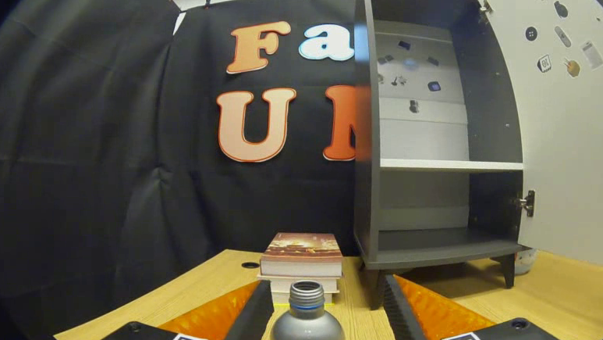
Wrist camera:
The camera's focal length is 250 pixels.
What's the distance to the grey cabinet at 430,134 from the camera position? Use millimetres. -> 654mm
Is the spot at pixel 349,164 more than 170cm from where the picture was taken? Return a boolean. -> false
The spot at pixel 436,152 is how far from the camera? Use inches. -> 25.5in
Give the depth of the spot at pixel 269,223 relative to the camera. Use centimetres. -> 83.6cm
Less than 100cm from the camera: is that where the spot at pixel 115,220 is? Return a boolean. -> true
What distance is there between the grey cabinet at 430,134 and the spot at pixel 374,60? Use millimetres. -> 346mm
